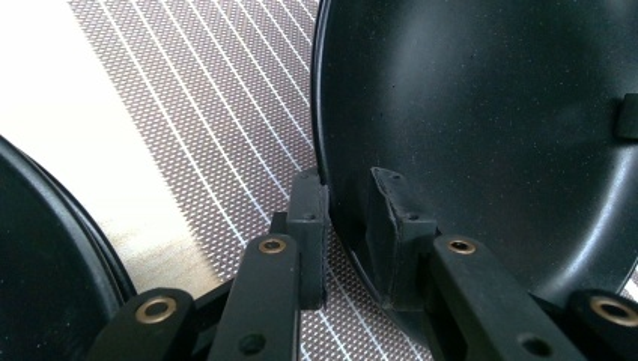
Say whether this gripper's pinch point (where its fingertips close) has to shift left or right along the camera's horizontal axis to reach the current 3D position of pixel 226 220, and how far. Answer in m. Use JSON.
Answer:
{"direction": "left", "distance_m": 0.045}

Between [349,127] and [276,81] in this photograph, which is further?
[276,81]

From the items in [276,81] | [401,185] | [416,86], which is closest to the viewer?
[401,185]

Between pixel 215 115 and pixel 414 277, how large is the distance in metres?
0.11

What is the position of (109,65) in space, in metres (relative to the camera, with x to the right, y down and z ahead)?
(-0.085, -0.047, 0.132)

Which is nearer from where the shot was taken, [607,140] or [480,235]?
[480,235]

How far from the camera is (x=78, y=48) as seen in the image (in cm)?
13.1

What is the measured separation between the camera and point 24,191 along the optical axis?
0.07 m

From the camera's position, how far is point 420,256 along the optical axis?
7.5 cm

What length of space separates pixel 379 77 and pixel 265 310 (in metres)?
0.09

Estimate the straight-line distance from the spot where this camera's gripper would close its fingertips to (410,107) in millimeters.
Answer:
47

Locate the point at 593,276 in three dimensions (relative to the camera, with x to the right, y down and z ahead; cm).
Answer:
(13.8, 4.8, 16.1)

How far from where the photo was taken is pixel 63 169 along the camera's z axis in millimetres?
111

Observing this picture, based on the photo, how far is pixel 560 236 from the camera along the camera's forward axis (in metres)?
0.16

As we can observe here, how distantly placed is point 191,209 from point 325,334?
0.222 ft

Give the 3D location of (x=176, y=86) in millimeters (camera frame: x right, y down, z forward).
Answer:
(-61, -40, 140)

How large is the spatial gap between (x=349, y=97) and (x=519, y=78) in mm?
100

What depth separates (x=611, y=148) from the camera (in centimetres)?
17.4

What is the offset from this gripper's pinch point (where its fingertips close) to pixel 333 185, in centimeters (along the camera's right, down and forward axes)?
(-0.6, -0.5, -1.3)

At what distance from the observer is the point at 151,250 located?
11.1 cm

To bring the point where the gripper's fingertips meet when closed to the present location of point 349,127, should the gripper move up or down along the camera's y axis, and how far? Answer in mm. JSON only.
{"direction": "up", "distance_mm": 24}

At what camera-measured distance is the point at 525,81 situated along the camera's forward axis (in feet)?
0.51

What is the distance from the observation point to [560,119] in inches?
6.52

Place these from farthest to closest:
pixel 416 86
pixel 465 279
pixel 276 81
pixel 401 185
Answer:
pixel 276 81
pixel 416 86
pixel 401 185
pixel 465 279

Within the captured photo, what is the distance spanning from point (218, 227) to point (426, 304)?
0.08 metres

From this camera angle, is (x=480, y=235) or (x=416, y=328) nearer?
(x=416, y=328)

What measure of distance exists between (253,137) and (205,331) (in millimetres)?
94
